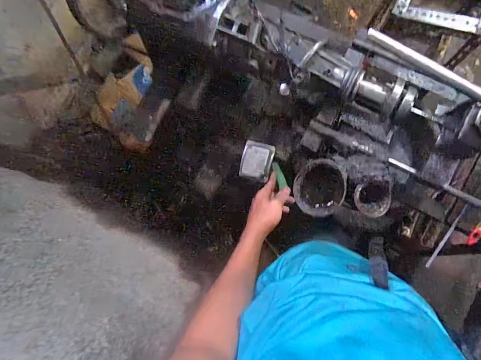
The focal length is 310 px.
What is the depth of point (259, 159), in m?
0.723
